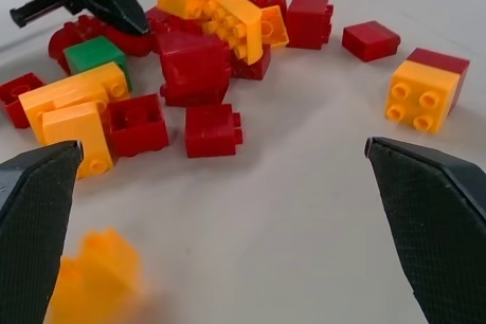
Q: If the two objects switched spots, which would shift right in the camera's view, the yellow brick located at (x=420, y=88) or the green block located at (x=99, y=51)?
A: the green block
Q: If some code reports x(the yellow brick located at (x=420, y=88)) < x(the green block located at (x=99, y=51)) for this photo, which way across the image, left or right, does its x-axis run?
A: left
